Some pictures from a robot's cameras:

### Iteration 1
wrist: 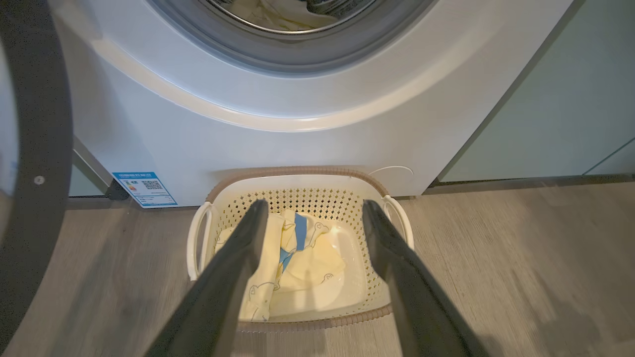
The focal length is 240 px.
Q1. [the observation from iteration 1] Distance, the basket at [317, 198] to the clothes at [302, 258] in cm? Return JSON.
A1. {"result_cm": 11.7}

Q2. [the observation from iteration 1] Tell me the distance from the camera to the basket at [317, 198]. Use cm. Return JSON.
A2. {"result_cm": 46.0}


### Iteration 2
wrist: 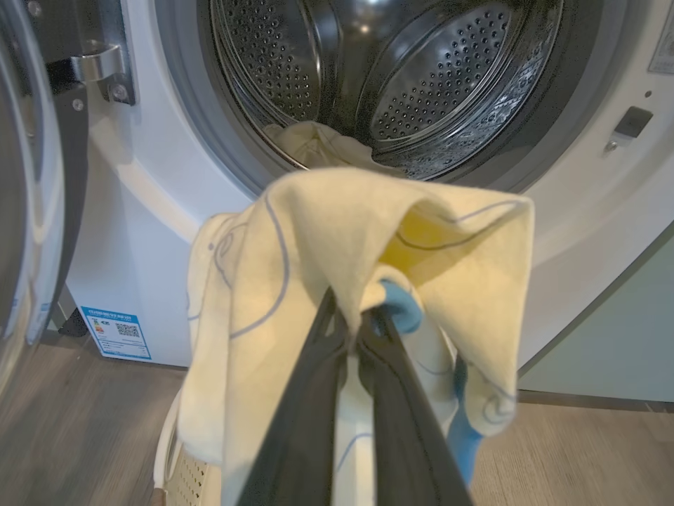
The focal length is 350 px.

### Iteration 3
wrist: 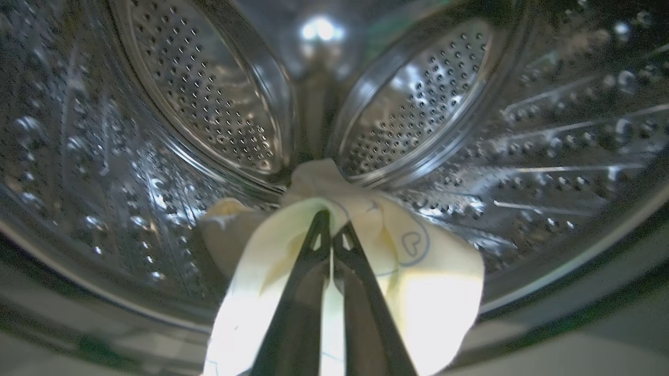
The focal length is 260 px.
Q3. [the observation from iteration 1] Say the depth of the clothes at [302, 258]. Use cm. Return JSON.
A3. {"result_cm": 46.0}


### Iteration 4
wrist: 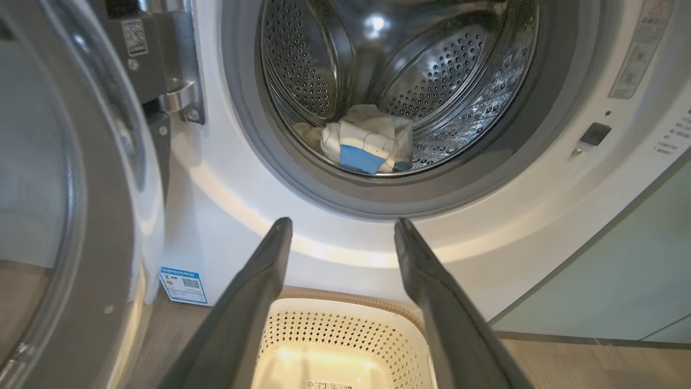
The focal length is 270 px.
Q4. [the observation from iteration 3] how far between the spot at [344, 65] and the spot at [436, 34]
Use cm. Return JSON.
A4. {"result_cm": 11.3}

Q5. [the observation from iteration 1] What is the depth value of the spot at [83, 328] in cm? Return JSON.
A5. {"result_cm": 37.0}

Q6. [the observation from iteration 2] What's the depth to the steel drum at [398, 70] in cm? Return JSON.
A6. {"result_cm": 54.6}

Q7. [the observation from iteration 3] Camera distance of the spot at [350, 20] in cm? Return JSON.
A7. {"result_cm": 27.6}

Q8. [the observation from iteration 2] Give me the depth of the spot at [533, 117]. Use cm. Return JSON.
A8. {"result_cm": 29.7}

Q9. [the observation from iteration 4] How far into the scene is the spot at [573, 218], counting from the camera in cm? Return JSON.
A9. {"result_cm": 31.0}

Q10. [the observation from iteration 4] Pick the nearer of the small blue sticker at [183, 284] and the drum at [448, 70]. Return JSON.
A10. {"result": "small blue sticker"}

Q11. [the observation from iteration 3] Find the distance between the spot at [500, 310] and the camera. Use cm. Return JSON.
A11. {"result_cm": 15.2}

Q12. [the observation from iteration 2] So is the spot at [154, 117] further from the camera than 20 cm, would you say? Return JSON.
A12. {"result": true}

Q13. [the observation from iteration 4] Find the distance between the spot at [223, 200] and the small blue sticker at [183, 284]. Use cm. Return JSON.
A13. {"result_cm": 22.2}

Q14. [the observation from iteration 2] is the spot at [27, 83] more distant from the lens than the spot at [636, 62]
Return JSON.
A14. {"result": false}

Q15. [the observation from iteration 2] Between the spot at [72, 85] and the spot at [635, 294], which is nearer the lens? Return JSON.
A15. {"result": "spot at [72, 85]"}

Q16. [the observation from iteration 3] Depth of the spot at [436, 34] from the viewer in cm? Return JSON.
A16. {"result_cm": 29.6}

